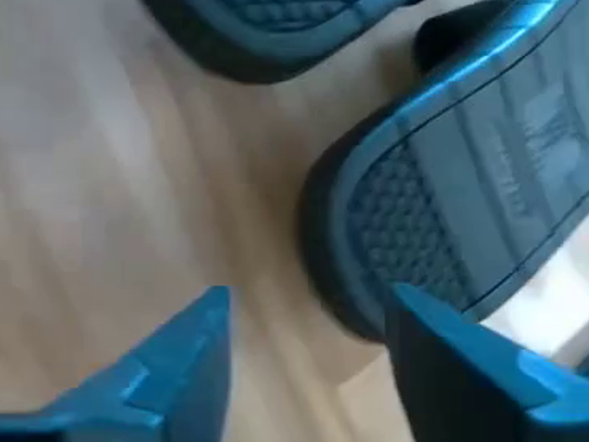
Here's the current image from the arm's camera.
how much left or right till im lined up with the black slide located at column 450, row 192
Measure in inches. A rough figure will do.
Right 2 in.

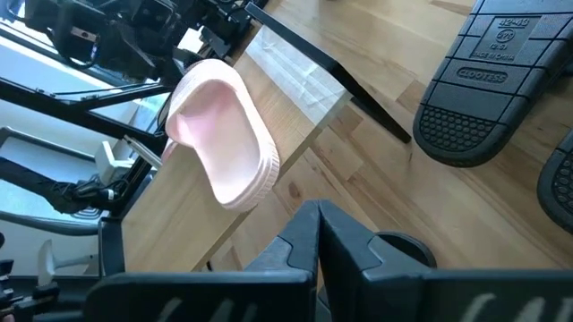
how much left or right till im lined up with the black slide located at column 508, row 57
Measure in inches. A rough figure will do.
Right 7 in.

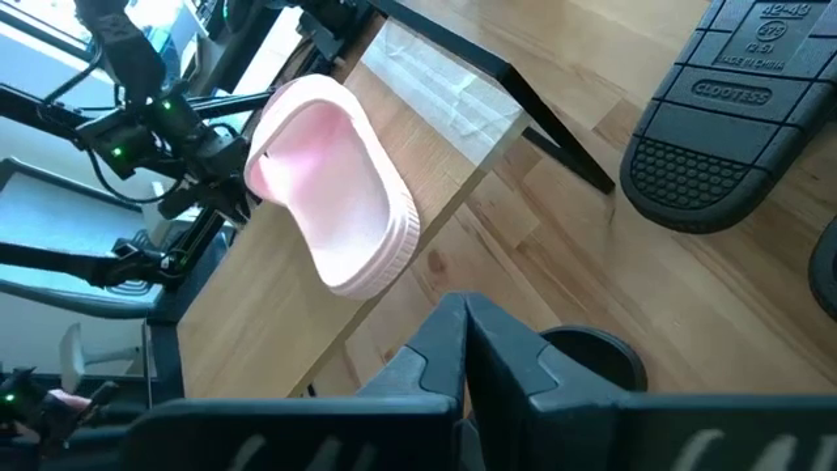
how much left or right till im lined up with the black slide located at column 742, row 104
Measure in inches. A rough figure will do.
Right 7 in.

